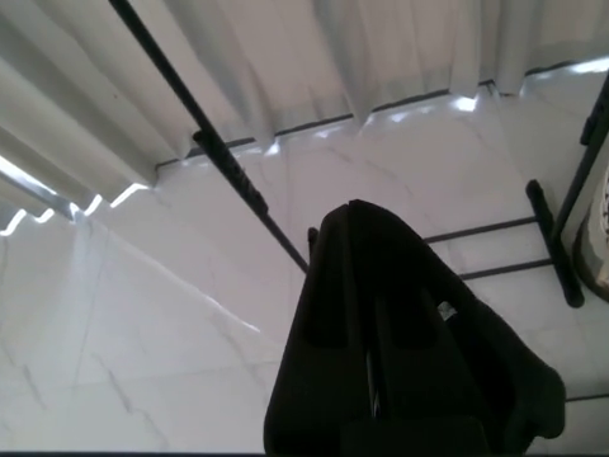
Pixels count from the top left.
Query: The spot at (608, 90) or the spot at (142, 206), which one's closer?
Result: the spot at (608, 90)
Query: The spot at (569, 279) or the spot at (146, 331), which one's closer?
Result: the spot at (569, 279)
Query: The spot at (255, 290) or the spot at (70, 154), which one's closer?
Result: the spot at (255, 290)
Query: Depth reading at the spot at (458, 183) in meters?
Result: 1.37 m
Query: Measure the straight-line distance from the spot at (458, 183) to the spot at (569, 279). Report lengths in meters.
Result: 0.45 m
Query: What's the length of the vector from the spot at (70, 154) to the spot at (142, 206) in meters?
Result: 0.33 m
